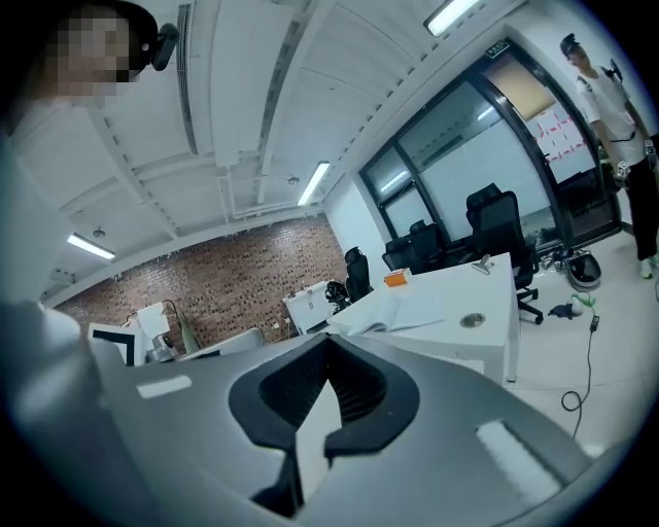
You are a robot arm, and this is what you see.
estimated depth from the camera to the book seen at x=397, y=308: 2.0 ft
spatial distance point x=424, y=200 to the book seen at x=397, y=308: 7.3 ft
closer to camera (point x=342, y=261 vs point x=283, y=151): Point x=283, y=151
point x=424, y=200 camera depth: 7.0 ft
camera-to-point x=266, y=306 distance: 9.1 ft
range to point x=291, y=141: 6.2 ft
